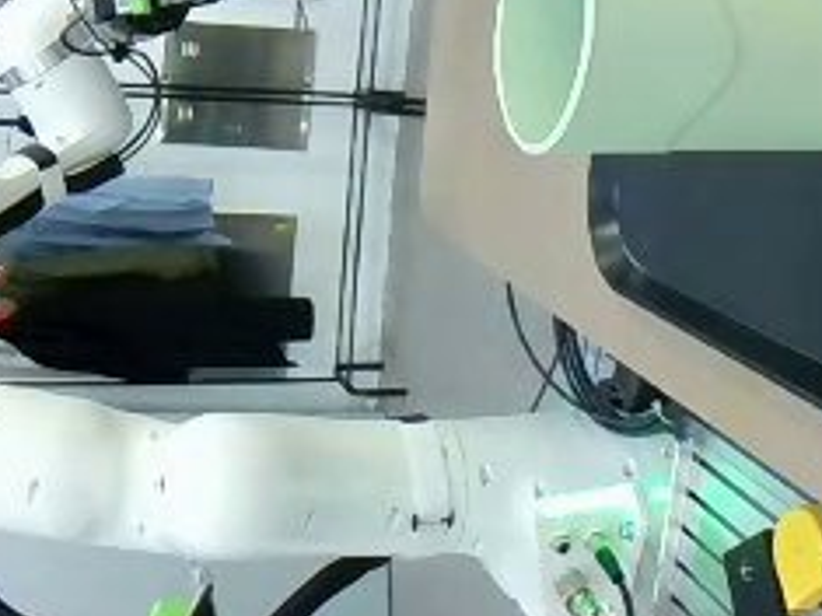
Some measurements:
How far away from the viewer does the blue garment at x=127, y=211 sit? about 411.5 cm
